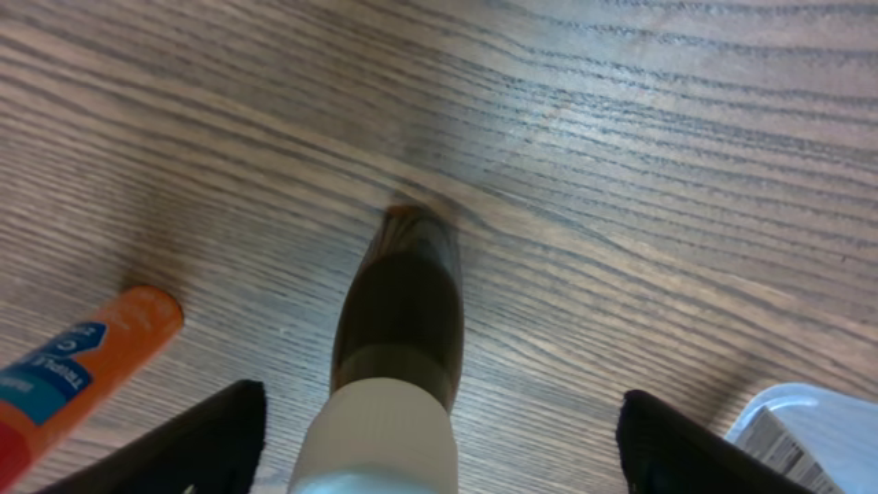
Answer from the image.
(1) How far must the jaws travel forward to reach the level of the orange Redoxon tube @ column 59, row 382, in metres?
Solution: 0.030 m.
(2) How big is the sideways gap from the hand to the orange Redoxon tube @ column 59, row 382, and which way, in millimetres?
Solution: 114 mm left.
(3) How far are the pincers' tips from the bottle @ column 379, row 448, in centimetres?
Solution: 2.7 cm.
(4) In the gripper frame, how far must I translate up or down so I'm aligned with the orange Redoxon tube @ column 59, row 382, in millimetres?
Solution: 22 mm down.
